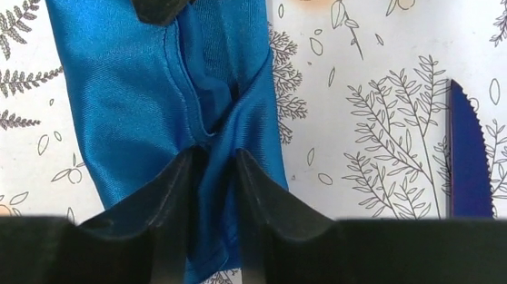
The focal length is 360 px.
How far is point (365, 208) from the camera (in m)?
0.16
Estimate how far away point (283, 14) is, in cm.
15.8
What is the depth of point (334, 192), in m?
0.16
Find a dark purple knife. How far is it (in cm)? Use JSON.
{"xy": [472, 202], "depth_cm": 15.5}
